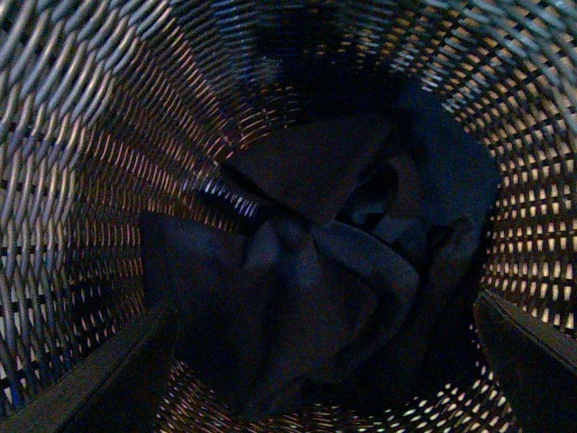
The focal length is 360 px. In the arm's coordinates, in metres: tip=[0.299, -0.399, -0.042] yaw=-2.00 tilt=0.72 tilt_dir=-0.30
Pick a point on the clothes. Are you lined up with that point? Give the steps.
Clothes: pixel (315, 271)
Where the gripper would land if lowered vertically: (322, 293)
Offset right in the image ≈ -0.005 m
Offset up in the image ≈ 0.015 m
Image right, in the arm's axes = (cos(yaw), sin(yaw)) = (cos(-2.00), sin(-2.00)) = (-0.416, -0.909)
Image up, in the arm's axes = (-sin(yaw), cos(yaw)) = (0.909, -0.416)
Move = offset right × image right + offset up × image up = -0.005 × (-0.416, -0.909) + 0.015 × (0.909, -0.416) = (0.016, -0.002) m
New position = tip + move = (0.299, -0.399) + (0.016, -0.002) = (0.315, -0.401) m
Length of the move = √(0.016² + (-0.002)²) = 0.016 m
Lined up (within 0.02 m)? 0.016 < 0.02, so yes
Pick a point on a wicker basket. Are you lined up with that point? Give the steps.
Wicker basket: pixel (82, 135)
Where the gripper would land if lowered vertically: (322, 293)
Offset right in the image ≈ -0.148 m
Offset up in the image ≈ 0.094 m
Image right, in the arm's axes = (cos(yaw), sin(yaw)) = (cos(-2.00), sin(-2.00)) = (-0.416, -0.909)
Image up, in the arm's axes = (-sin(yaw), cos(yaw)) = (0.909, -0.416)
Move = offset right × image right + offset up × image up = -0.148 × (-0.416, -0.909) + 0.094 × (0.909, -0.416) = (0.147, 0.095) m
New position = tip + move = (0.299, -0.399) + (0.147, 0.095) = (0.446, -0.304) m
Length of the move = √(0.147² + 0.095²) = 0.175 m
Lined up (within 0.02 m)? 0.175 ≥ 0.02, so no
